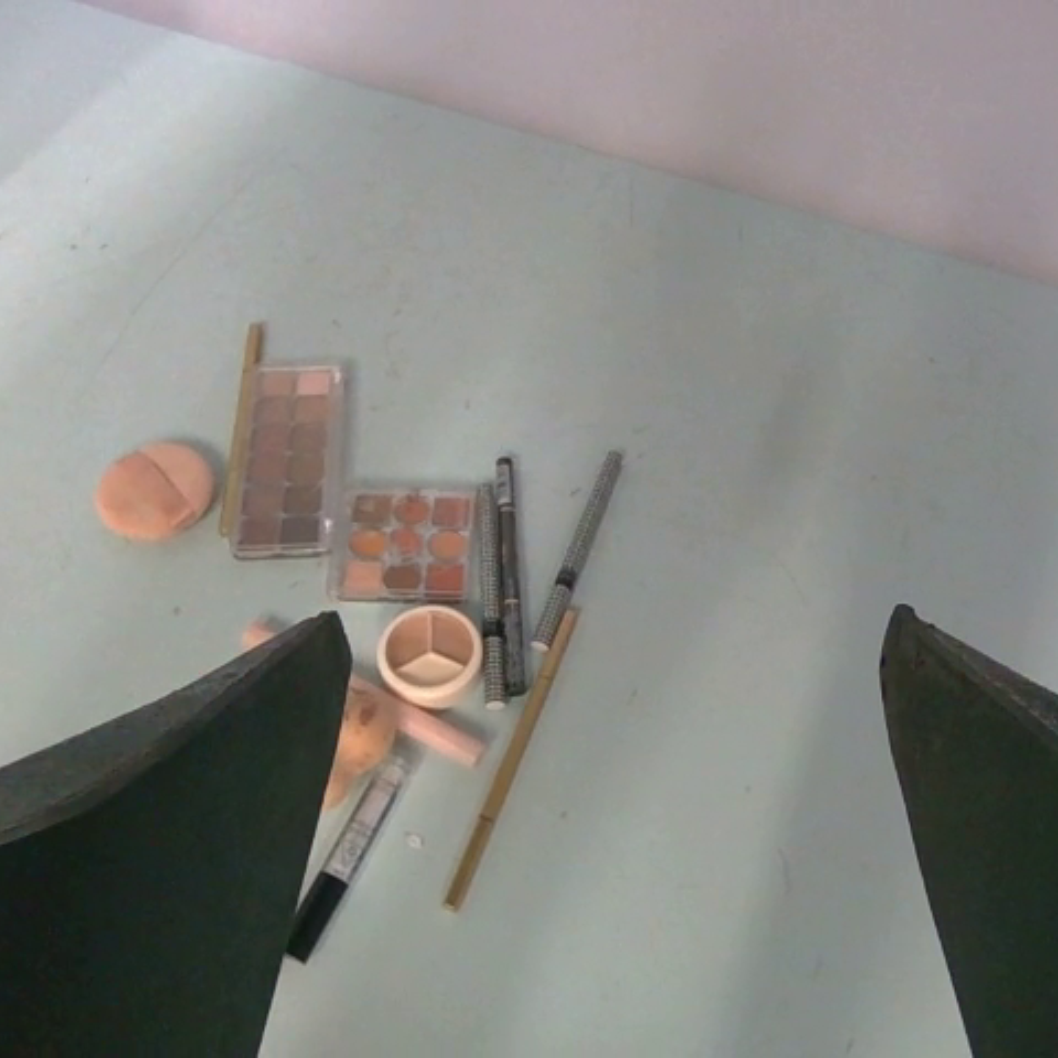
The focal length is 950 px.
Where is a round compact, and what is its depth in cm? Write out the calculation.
Position in the image: (428, 640)
Opposite edges: (380, 657), (481, 657)
Apparent size = 481 - 380 = 101 px
Actual size ≈ 4.7 cm
Distance from the camera = focal length · actual size / apparent size = 950 · 4.7 / 101 = 44.2 cm
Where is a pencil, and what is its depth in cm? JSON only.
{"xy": [552, 660], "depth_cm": 46.6}
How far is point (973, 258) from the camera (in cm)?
68.5
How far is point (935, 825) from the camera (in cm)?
12.3
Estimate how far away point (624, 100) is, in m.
0.679
